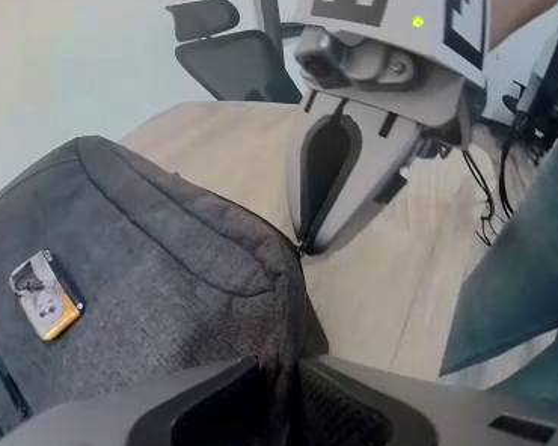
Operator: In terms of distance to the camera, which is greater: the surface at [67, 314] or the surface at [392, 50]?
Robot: The surface at [67, 314].
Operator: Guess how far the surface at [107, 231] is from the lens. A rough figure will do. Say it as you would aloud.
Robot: Eighteen centimetres.
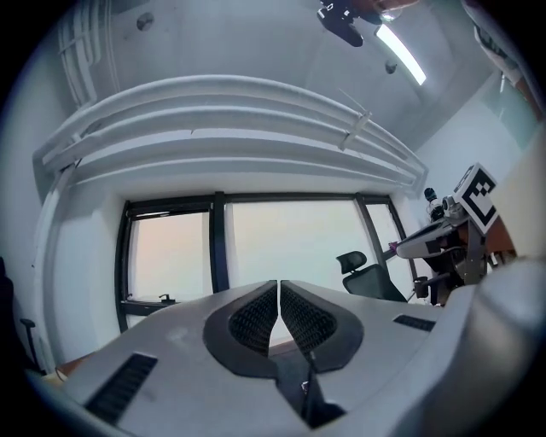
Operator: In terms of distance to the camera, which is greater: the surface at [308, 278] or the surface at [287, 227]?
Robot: The surface at [287, 227].
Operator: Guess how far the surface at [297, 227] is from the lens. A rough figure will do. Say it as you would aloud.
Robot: One hundred eighteen centimetres.
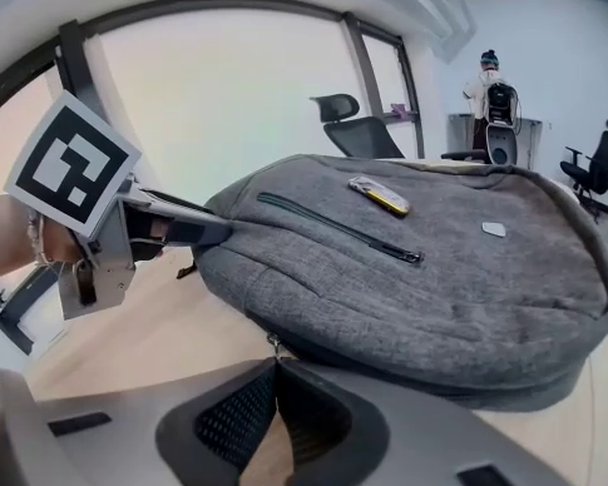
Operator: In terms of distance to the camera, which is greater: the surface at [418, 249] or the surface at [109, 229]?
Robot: The surface at [418, 249].
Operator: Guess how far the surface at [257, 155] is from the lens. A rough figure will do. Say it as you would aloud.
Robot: Eighty-seven centimetres.
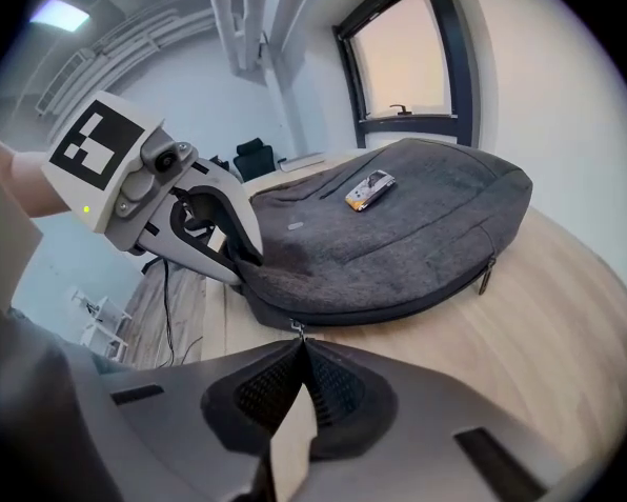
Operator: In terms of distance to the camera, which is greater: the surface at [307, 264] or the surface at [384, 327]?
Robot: The surface at [307, 264].
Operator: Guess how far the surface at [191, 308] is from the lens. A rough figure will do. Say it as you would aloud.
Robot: One hundred seventeen centimetres.
